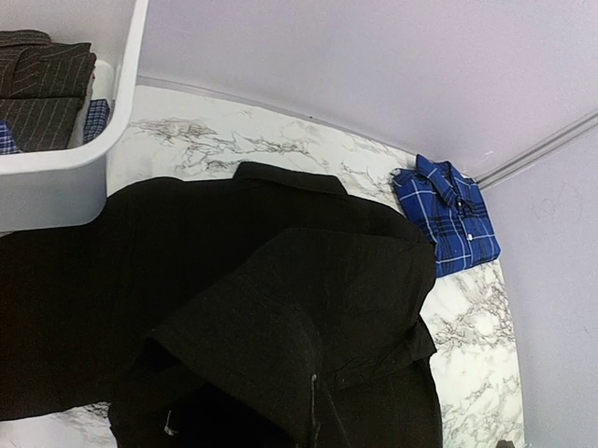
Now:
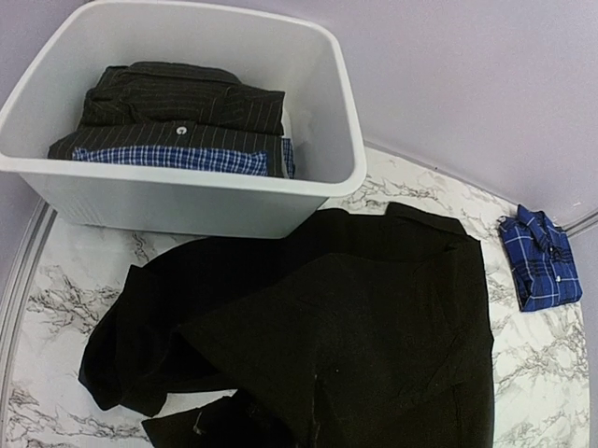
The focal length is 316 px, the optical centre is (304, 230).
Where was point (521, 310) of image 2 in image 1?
hidden
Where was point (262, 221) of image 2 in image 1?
[42, 209]
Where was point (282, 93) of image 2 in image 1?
[87, 45]
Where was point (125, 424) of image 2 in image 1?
out of view
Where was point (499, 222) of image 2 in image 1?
[392, 176]
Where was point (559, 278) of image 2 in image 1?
[471, 236]
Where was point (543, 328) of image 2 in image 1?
[455, 294]
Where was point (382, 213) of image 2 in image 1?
[230, 176]
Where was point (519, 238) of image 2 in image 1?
[416, 193]
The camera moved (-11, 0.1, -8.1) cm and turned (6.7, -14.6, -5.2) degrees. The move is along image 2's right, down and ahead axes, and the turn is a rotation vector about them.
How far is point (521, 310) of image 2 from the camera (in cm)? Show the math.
Match in image 1: hidden, so can't triangulate
Depth by eye ≈ 49.7 cm
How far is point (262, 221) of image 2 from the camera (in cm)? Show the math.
Match in image 1: (42, 209)
Lens distortion: too large to triangulate
Depth by eye ≈ 32.2 cm
